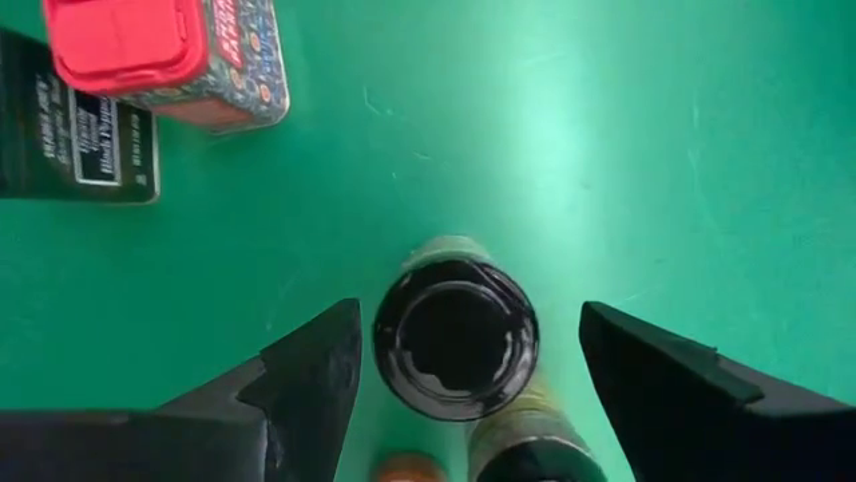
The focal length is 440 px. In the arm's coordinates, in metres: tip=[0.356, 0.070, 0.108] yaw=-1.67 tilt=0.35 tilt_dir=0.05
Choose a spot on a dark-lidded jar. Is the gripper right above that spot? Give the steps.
Dark-lidded jar: pixel (454, 338)
Where the gripper would land: (473, 316)
Gap right in the image ≈ -0.005 m
Gap up in the image ≈ -0.006 m
Image right, in the arm's axes = (cos(yaw), sin(yaw)) = (cos(-1.67), sin(-1.67)) = (-0.099, -0.995)
Image up, in the arm's axes = (-sin(yaw), cos(yaw)) = (0.995, -0.099)
Move = gap right · image right + gap up · image up = -0.005 · (-0.099, -0.995) + (-0.006) · (0.995, -0.099) = (-0.005, 0.006) m
Goal = tip + move = (0.356, 0.070) + (-0.005, 0.006) = (0.351, 0.076) m
Length of the move = √((-0.005)² + 0.006²) = 0.008 m
Lined up (within 0.02 m)? 0.008 < 0.02, so yes
